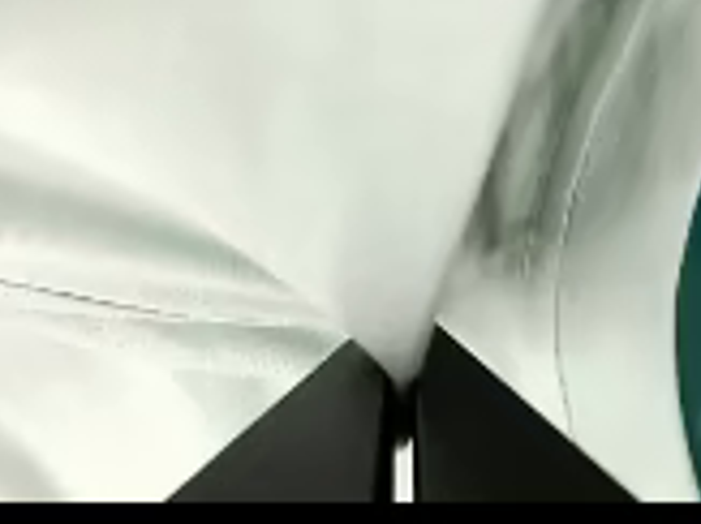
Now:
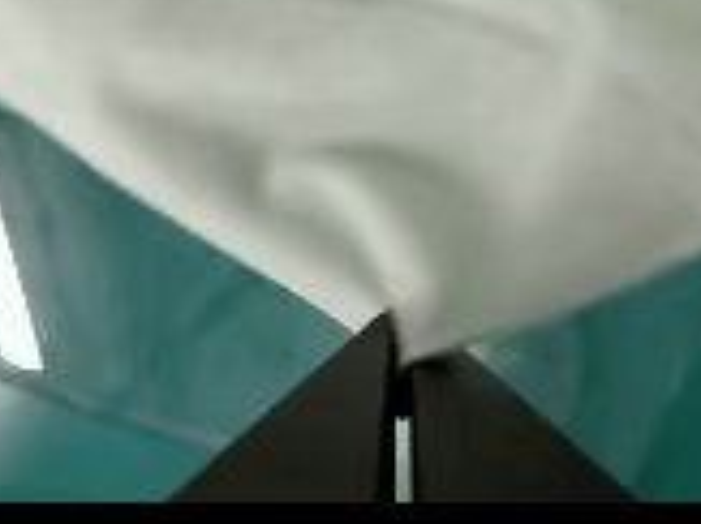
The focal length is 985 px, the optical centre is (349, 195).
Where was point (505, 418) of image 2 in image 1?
on the gripper
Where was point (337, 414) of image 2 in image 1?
on the gripper
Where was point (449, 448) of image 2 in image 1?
on the gripper
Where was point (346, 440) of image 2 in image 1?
on the gripper
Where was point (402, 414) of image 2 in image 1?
on the gripper
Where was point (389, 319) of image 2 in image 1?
on the gripper
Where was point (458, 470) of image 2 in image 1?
on the gripper
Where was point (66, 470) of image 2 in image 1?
out of view
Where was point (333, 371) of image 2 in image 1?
on the gripper
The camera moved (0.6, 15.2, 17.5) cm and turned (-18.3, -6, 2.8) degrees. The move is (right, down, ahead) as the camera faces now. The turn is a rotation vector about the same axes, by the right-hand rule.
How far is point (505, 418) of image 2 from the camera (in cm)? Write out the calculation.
In image 1: it moves with the camera, so can't triangulate
Depth ≈ 12.2 cm
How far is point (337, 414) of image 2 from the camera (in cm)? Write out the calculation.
In image 1: it moves with the camera, so can't triangulate
Depth ≈ 12.5 cm
